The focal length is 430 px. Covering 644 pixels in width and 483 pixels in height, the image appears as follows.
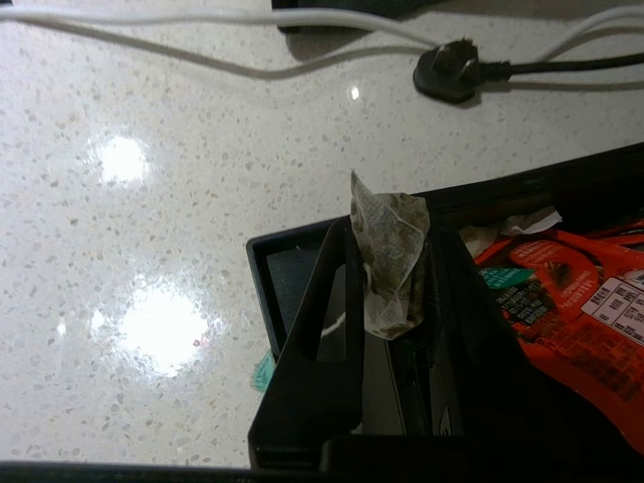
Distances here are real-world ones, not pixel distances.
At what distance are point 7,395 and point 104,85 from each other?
0.16 m

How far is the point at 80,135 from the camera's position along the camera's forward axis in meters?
0.24

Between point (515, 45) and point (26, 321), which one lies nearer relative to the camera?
point (26, 321)

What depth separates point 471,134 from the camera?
10.24 inches

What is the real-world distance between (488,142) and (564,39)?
0.10 meters

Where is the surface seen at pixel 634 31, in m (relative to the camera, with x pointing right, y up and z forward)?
(0.218, 0.146, 0.284)

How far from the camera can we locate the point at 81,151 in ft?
0.78

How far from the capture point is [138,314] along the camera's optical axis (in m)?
0.22

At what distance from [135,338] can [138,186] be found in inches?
3.07

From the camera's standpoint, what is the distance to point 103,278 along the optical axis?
22.5 cm

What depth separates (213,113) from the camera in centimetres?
24.9

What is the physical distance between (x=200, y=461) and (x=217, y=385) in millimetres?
35

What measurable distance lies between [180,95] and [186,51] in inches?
1.16

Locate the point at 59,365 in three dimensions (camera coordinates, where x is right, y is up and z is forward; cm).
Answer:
(-12.3, -5.8, 21.3)

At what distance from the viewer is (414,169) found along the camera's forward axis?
25.2 cm

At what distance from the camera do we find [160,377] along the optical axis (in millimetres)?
212

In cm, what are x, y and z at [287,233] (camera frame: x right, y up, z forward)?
(-1.7, 0.4, 21.6)

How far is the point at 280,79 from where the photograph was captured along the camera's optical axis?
258mm

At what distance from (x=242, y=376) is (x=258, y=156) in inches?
4.64

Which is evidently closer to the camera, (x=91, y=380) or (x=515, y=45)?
(x=91, y=380)
